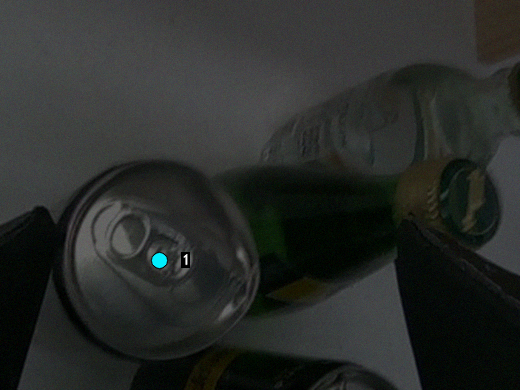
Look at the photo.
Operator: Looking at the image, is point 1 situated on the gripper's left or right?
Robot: Left
